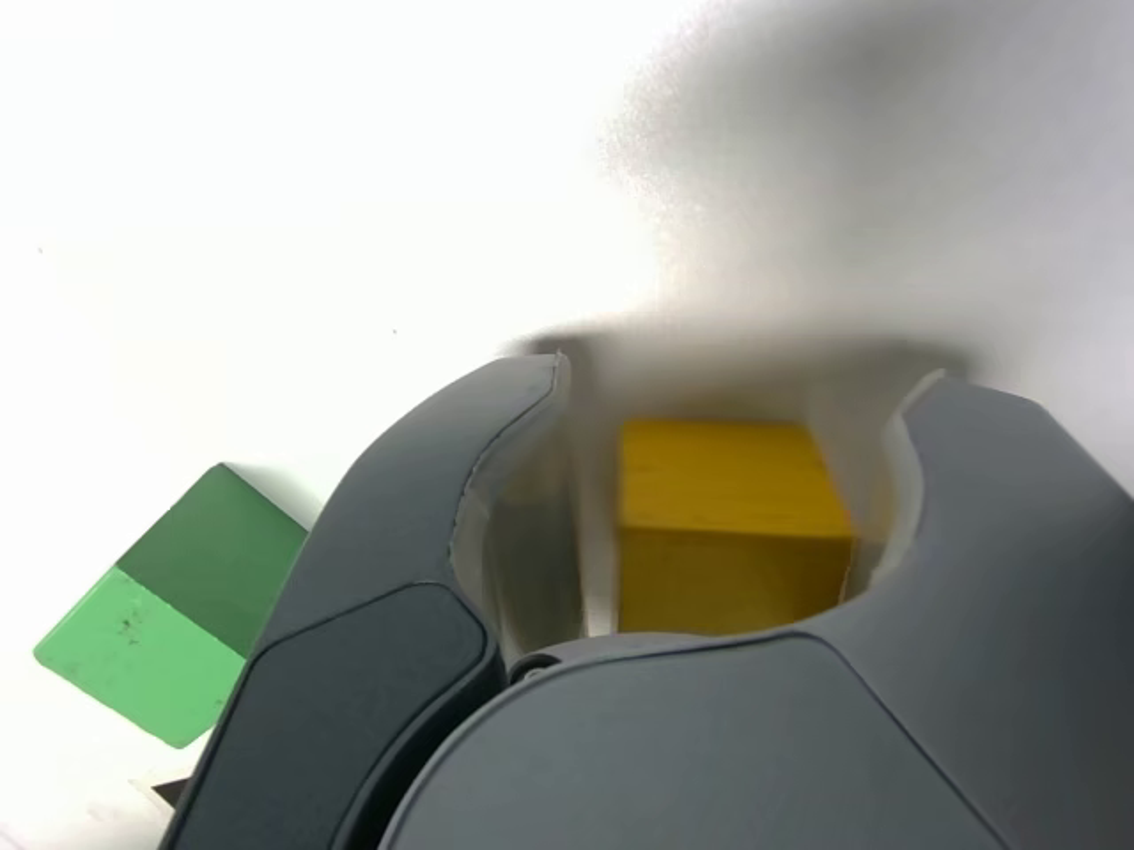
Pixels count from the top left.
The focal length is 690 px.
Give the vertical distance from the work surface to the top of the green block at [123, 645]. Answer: 4.0cm
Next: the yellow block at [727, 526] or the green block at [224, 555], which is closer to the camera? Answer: the yellow block
